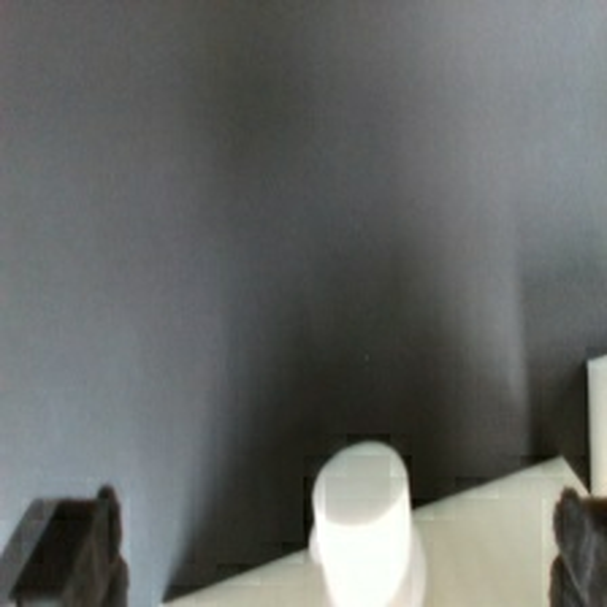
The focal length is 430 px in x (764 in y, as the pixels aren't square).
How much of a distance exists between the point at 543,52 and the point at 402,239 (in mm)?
44

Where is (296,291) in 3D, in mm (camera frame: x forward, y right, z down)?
(116, -3, -1)

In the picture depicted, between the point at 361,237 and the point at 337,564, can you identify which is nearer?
the point at 337,564

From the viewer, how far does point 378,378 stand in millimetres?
120

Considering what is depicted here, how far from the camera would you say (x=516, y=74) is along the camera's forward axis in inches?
4.35

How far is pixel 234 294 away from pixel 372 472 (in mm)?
49

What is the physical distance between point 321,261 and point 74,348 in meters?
0.07

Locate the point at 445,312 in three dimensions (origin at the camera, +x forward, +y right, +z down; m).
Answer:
(0.119, 0.038, 0.002)

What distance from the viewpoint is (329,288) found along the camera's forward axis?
0.381 ft

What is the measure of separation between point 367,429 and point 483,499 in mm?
35

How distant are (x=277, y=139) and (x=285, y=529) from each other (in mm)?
63

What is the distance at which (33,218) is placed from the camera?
0.11 metres

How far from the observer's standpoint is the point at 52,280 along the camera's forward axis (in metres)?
0.11

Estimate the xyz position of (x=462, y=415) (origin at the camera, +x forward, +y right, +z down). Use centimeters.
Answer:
(12.3, 4.4, 1.9)

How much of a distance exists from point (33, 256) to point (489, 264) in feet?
0.40

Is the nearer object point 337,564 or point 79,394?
point 337,564

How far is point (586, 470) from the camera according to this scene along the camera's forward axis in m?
0.13

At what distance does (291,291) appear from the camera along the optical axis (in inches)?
4.56

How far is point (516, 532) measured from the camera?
0.11m

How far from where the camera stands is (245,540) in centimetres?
12.6
